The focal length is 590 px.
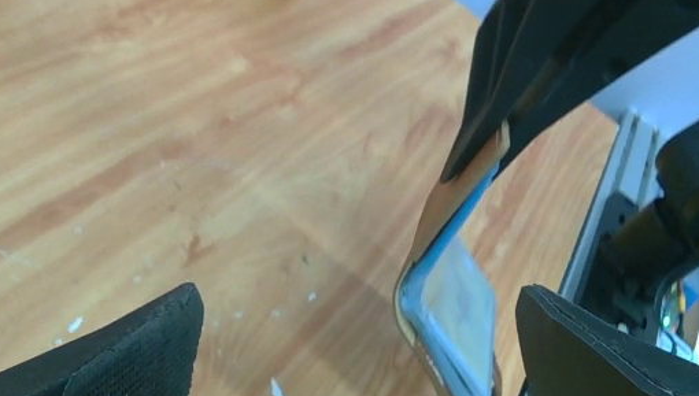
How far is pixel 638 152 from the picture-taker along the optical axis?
66.4 cm

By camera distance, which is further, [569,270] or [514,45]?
[569,270]

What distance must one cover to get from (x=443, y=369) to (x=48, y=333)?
0.178 m

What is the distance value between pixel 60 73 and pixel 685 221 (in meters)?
0.428

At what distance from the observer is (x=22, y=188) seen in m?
0.309

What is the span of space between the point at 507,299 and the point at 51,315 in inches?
11.30

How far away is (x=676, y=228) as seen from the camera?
1.434ft

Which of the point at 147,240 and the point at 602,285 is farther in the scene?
the point at 602,285

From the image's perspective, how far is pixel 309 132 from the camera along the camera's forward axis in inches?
17.22

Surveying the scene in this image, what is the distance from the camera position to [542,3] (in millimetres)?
204

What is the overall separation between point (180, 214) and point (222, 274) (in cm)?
4.5

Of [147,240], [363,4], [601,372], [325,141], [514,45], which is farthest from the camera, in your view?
[363,4]

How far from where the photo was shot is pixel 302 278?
1.142ft

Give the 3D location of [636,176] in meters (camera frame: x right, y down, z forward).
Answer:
(0.307, -0.023, 0.625)

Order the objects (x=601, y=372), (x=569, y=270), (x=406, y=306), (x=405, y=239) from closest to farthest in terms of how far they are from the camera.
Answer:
(x=601, y=372)
(x=406, y=306)
(x=405, y=239)
(x=569, y=270)

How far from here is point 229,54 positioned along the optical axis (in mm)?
454

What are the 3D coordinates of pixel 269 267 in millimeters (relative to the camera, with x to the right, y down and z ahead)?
(-46, 41, 343)

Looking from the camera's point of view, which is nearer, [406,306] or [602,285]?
[406,306]

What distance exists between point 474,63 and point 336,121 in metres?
0.204

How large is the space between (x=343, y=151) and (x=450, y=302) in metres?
0.195

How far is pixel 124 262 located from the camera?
0.307 metres

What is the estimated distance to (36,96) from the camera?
0.351 m

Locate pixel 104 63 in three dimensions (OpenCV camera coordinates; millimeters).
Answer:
(-159, -87, 391)
